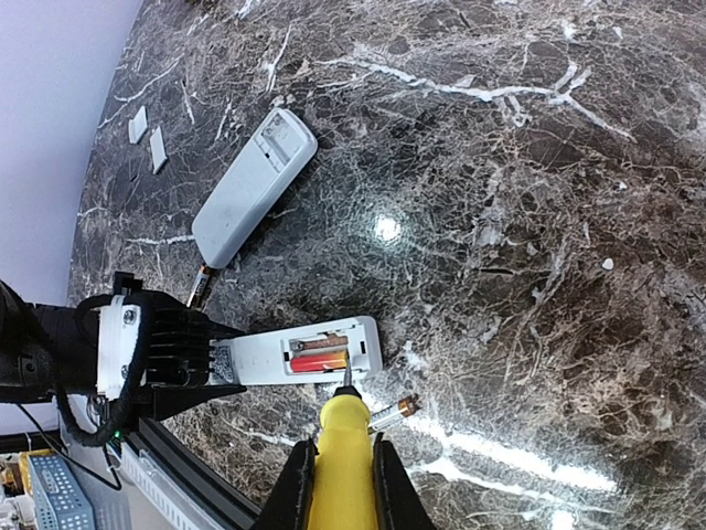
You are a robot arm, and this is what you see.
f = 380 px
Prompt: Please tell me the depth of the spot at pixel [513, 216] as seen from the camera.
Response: 183 mm

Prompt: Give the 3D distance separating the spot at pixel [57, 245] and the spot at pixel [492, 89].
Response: 719 mm

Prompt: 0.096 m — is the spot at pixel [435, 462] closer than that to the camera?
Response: Nope

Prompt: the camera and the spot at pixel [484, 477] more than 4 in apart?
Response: Yep

